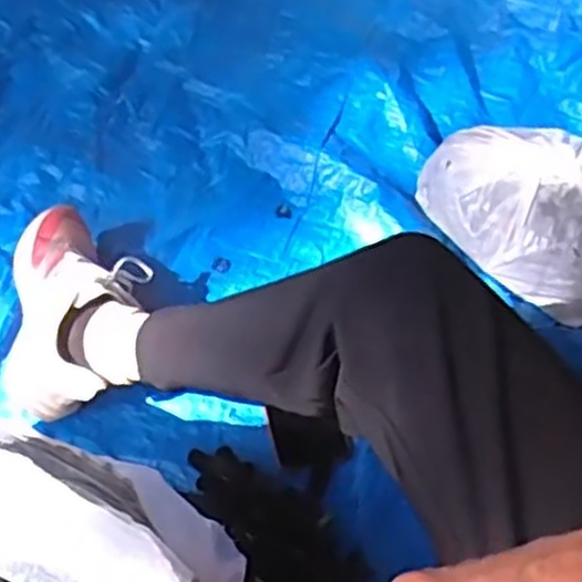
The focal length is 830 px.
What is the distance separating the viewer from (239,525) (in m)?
0.717

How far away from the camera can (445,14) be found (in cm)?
121.4

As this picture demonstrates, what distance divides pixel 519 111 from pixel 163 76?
1.611 ft

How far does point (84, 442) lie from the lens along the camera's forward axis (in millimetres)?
850

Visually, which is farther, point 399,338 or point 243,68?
point 243,68

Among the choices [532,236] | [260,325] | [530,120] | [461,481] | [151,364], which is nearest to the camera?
[461,481]

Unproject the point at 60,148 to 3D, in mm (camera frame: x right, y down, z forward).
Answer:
(-296, -183, 1056)

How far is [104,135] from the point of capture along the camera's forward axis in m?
1.081

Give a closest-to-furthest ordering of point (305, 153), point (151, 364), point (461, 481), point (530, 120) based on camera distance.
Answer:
point (461, 481) → point (151, 364) → point (305, 153) → point (530, 120)

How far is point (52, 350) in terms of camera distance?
0.810 meters

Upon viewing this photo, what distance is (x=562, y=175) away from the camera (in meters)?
0.947

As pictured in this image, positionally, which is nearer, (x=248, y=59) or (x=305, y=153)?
(x=305, y=153)

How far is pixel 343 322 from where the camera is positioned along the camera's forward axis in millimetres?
596

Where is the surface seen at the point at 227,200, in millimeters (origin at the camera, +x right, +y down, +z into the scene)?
(-80, -113, 1041)

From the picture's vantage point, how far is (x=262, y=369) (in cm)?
66.2

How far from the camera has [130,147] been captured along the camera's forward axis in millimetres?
1075

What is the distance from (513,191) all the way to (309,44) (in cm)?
38.9

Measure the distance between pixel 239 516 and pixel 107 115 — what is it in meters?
0.602

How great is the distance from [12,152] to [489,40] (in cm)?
68.5

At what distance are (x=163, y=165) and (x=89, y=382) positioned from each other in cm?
36.6

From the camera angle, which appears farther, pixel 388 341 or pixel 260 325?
pixel 260 325

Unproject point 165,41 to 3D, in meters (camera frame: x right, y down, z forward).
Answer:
(-0.179, -0.355, 1.178)

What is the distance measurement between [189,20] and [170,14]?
0.035 metres
